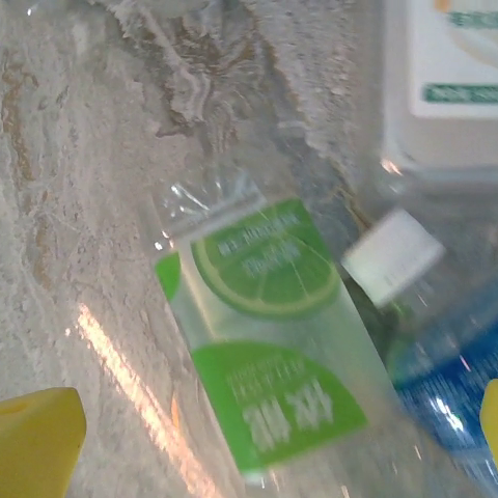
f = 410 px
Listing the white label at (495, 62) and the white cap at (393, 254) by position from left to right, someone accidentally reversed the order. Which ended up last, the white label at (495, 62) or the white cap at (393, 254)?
The white cap.
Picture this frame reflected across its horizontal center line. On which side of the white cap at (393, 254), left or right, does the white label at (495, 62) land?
Right.
